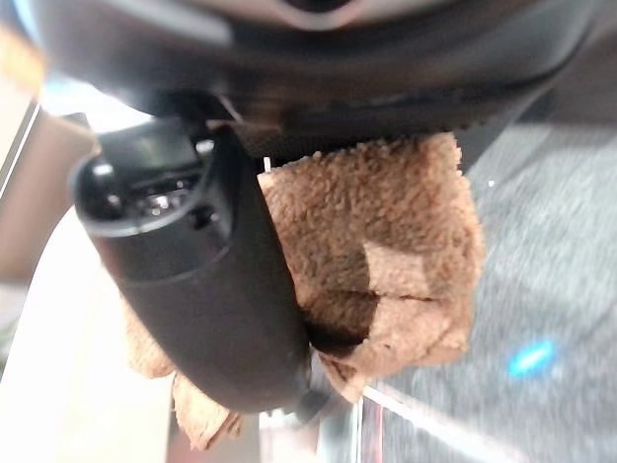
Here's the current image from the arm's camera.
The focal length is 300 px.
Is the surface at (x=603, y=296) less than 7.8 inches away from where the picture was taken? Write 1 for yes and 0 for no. 0
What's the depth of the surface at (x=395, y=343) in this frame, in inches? 3 inches
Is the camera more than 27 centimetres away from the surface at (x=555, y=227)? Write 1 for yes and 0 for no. 1
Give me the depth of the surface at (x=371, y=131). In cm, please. 6 centimetres
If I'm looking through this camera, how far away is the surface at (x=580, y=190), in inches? 15 inches
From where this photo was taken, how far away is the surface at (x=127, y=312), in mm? 105 millimetres
